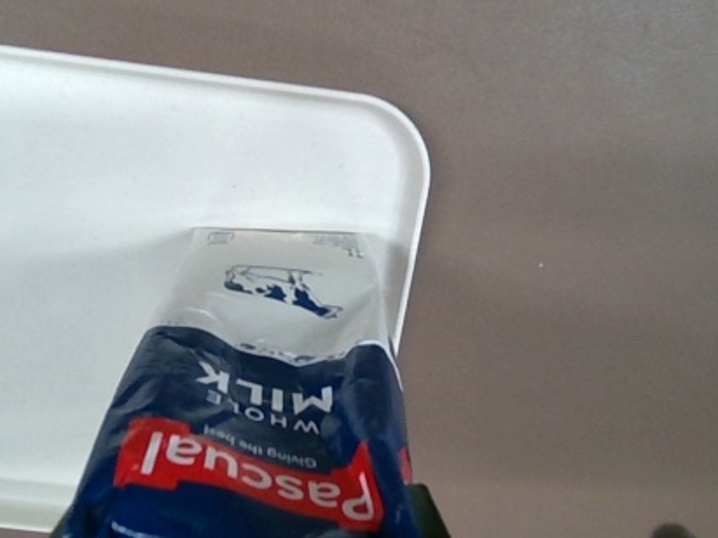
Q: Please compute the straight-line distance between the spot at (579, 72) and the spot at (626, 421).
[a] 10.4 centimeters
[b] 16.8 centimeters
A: [b]
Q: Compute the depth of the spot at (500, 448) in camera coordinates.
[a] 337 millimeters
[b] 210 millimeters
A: [a]
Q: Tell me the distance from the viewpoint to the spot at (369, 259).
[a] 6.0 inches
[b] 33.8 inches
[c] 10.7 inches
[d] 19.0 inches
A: [c]
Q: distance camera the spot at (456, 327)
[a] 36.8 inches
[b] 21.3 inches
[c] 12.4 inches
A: [c]
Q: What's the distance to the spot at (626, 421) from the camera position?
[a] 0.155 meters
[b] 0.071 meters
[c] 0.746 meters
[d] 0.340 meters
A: [d]
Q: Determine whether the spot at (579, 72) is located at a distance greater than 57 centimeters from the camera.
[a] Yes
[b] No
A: [b]
